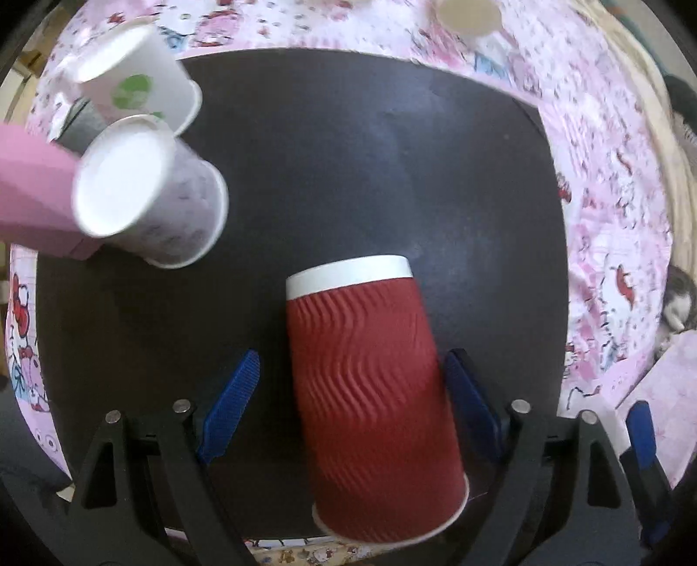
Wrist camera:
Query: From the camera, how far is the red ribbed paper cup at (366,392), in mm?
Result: 91 mm
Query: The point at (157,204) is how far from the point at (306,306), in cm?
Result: 7.3 cm
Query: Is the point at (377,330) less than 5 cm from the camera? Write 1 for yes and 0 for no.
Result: 0
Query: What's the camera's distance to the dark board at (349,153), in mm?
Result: 161 mm
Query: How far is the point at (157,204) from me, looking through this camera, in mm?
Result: 80 mm
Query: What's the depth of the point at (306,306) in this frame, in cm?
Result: 10.5 cm
